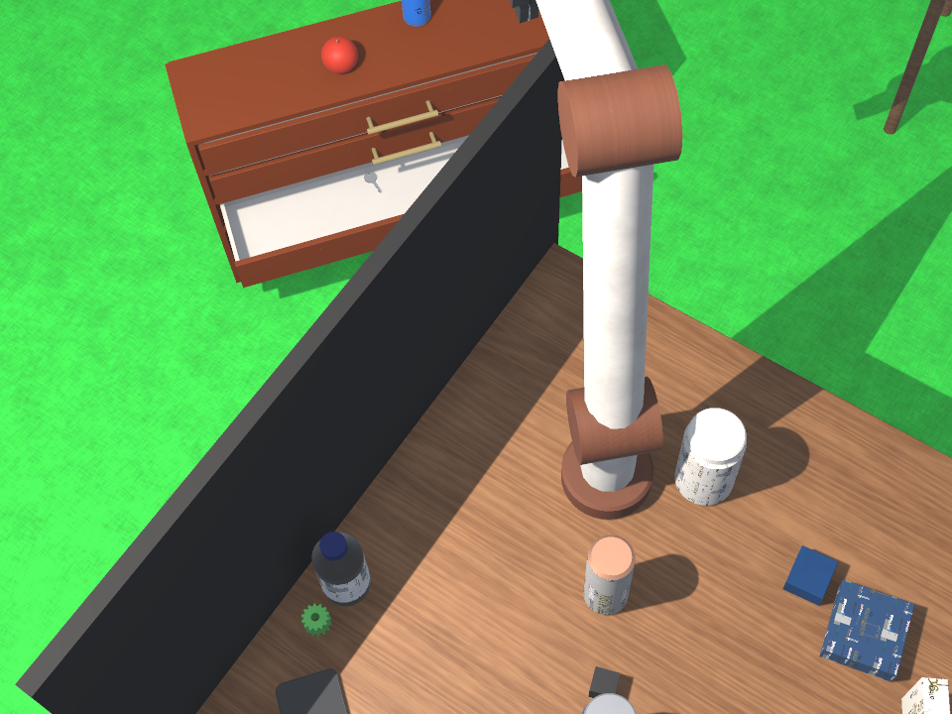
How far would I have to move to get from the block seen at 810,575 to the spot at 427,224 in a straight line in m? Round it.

0.6 meters

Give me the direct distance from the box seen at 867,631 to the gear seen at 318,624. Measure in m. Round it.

0.6 meters

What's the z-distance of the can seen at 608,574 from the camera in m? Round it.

1.5 meters

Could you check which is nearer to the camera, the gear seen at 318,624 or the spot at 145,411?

the gear seen at 318,624

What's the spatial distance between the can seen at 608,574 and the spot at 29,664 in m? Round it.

1.5 meters

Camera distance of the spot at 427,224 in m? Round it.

1.5 meters

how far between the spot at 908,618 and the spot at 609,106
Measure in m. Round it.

0.8 meters

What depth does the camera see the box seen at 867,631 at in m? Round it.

1.6 meters

